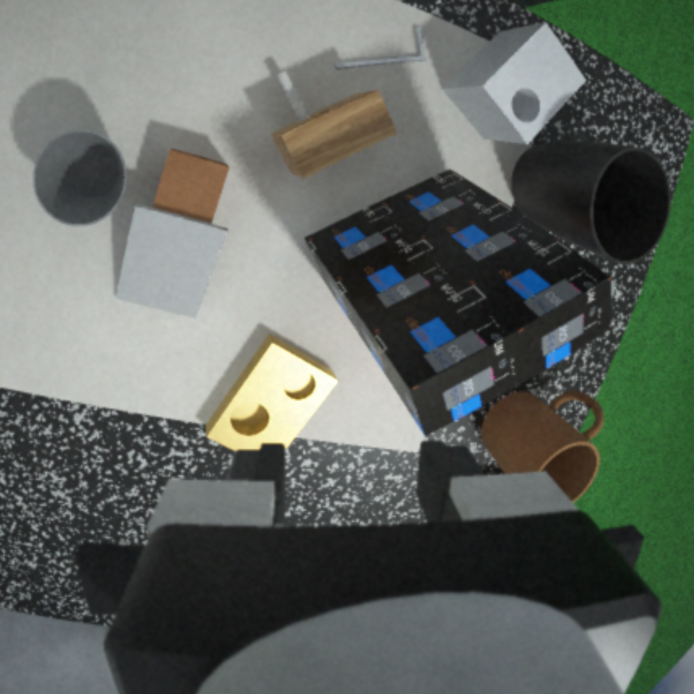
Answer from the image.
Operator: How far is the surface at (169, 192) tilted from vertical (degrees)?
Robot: 90°.
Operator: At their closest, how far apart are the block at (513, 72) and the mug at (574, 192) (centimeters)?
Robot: 3.1 cm.
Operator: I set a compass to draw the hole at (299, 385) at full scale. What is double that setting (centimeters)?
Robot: 3.0 cm.
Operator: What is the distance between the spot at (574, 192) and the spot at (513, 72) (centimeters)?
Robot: 10.2 cm.
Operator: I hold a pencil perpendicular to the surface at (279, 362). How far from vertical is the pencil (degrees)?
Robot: 0°.
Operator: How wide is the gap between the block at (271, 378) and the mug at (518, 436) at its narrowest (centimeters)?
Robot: 18.9 cm.
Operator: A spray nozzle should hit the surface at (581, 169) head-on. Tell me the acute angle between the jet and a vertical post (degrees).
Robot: 89°.
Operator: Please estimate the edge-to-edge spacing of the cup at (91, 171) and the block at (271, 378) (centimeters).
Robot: 17.3 cm.
